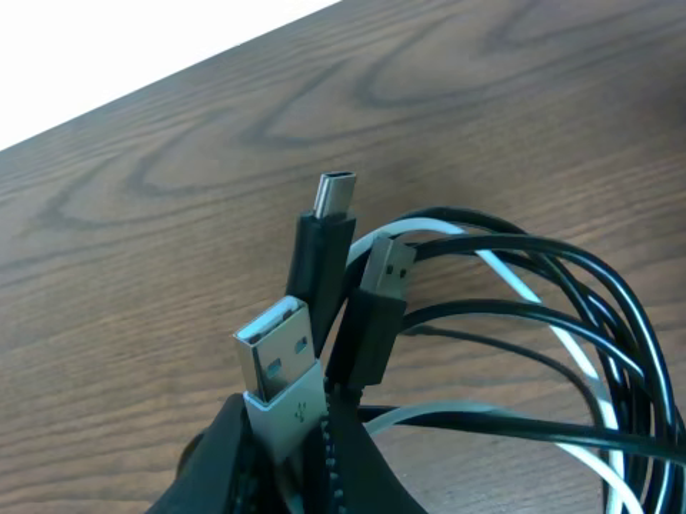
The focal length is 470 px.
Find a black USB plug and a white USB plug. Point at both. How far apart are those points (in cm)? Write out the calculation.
Black USB plug: at (376, 304), depth ≈ 10.4 cm
White USB plug: at (280, 366), depth ≈ 7.6 cm
Gap across the image ≈ 2.2 cm
Depth gap = 10.4 - 7.6 = 2.8 cm
Distance = sqrt(gap across the image^2 + depth gap^2) = sqrt(2.2^2 + 2.8^2) = 3.6 cm
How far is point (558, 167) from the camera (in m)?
0.31
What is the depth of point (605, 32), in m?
0.33
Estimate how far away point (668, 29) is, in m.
0.32
